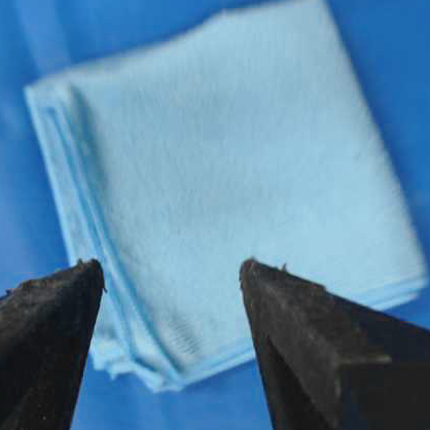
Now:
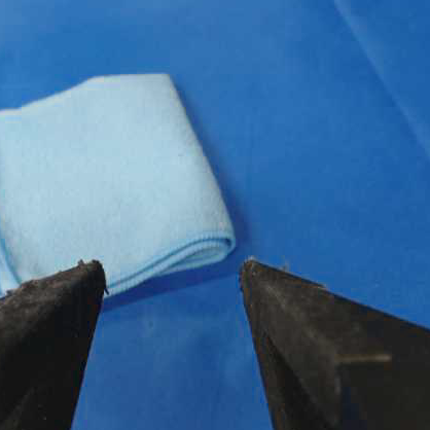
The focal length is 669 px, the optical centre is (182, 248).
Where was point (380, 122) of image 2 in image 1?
out of view
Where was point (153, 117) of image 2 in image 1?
[312, 88]
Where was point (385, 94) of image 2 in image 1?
out of view
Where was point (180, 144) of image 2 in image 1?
[351, 136]
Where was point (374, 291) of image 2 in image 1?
out of view
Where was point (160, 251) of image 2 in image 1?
hidden
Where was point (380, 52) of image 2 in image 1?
out of view
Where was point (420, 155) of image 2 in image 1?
out of view
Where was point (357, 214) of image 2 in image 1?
out of view
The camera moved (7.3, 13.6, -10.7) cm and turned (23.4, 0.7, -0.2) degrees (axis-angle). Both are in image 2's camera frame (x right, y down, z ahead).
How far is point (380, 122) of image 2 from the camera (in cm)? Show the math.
In image 1: out of view, so can't triangulate
Depth ≈ 41.9 cm
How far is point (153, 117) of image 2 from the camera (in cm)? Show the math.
In image 1: (312, 88)
Lens distortion: small
Corrected for the turn = (312, 88) rotated by (-23.4, -0.7, 0.2) degrees = (302, 366)
Parallax in y = 366 − 117 = 249 px
Pixels from centre = 366 − 248 = 118 px
Depth = (focal length × move down − pixels from centre × move ahead) / parallax = (669 × 13.6 − 118 × (-10.7)) / 249 = (9098.4 − (-1262.6)) / 249 = 10361 / 249 = 41.6 cm
